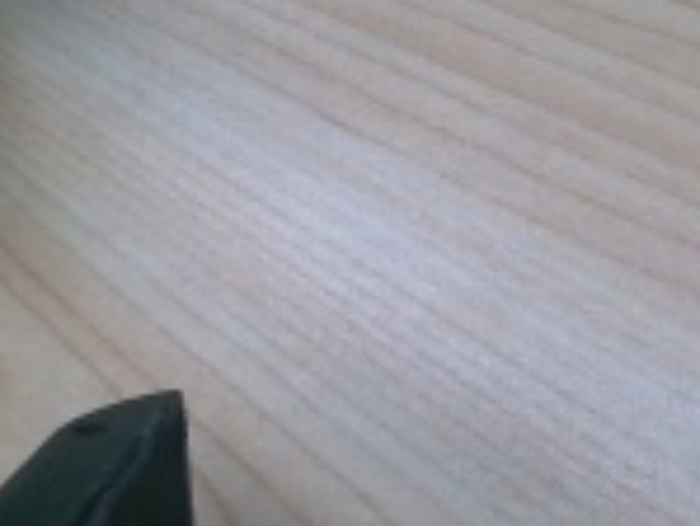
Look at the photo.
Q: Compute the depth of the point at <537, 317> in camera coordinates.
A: 13.9 cm
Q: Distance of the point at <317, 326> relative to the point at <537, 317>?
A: 3.0 cm
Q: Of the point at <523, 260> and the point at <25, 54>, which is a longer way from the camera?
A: The point at <25, 54>
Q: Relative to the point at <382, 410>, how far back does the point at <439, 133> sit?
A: 2.3 cm
